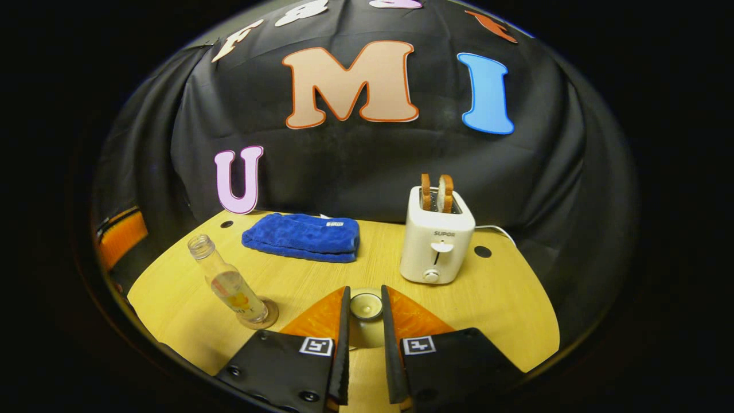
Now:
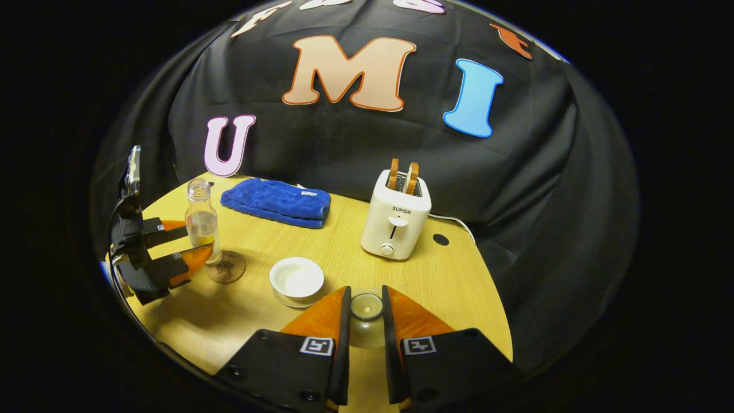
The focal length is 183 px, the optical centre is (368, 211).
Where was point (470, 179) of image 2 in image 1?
[502, 182]
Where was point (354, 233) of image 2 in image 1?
[391, 261]
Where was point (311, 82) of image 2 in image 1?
[313, 101]
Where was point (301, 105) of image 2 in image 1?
[308, 128]
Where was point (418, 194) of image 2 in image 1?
[457, 210]
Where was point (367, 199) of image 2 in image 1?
[398, 222]
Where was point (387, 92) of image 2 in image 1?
[397, 100]
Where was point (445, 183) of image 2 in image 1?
[478, 190]
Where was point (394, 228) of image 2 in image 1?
[438, 254]
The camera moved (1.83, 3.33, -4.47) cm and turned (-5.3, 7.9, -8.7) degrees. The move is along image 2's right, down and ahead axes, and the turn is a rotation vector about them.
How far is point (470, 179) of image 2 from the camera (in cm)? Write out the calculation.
Same point in image 1: (502, 182)
Lens distortion: too large to triangulate
Depth ~ 51.2 cm
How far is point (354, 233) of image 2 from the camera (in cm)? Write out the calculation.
Same point in image 1: (391, 261)
Lens distortion: too large to triangulate
Depth ~ 48.9 cm
